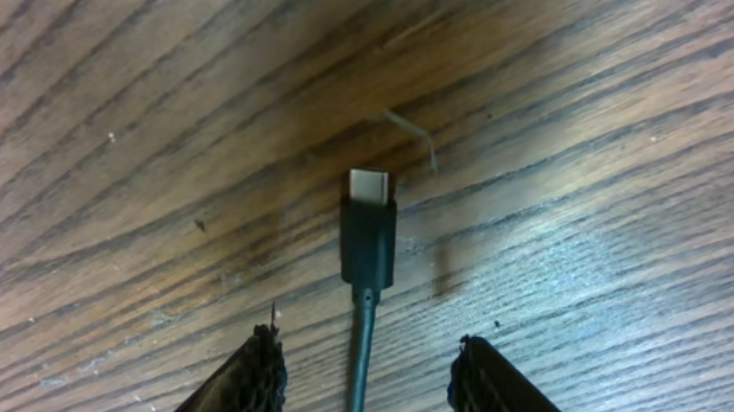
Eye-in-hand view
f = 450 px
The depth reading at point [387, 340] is 12 cm.
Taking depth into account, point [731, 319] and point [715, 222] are 3 cm apart.
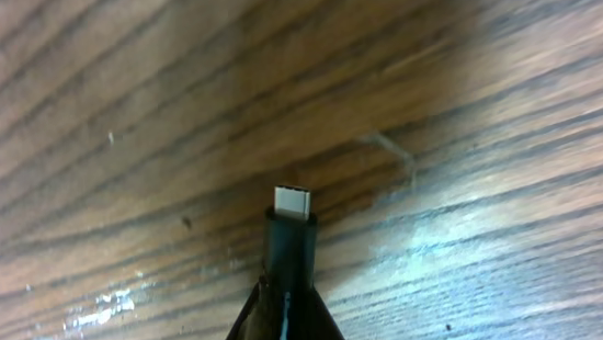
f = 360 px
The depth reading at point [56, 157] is 9 cm.
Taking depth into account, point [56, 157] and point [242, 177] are 5 cm apart.
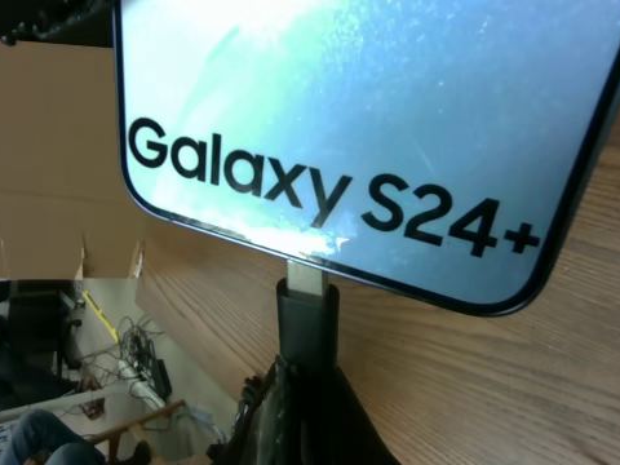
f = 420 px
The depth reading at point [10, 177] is 63 cm.
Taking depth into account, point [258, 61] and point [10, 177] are 72 cm apart.
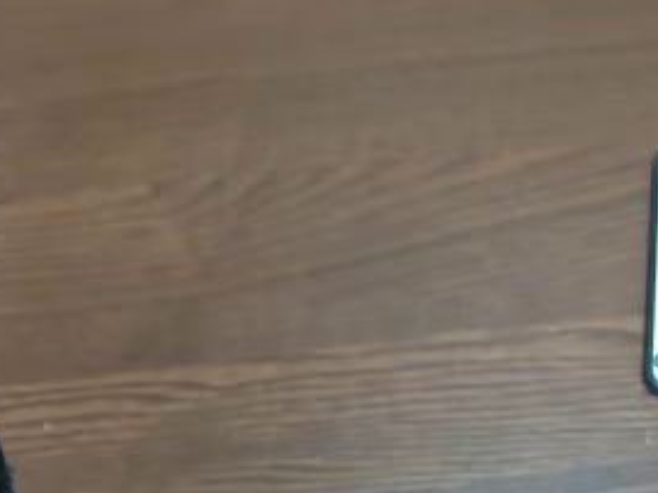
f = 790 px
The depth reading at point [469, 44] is 52 cm.
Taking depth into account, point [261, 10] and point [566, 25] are 22 cm apart.
